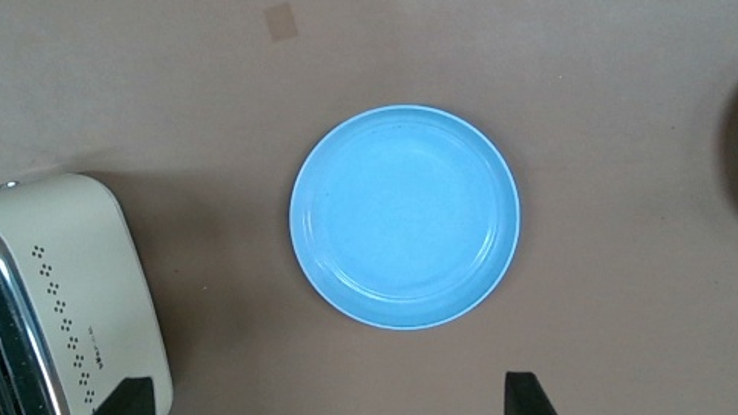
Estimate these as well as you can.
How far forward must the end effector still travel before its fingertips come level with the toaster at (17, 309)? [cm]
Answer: 19.1 centimeters
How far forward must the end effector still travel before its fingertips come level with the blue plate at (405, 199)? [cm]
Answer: 36.0 centimeters
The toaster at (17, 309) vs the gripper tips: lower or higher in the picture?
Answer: higher
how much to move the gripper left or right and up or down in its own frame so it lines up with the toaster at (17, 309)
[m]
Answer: 0.207 meters left, then 0.044 meters down
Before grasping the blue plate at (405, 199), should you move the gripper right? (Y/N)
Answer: Y
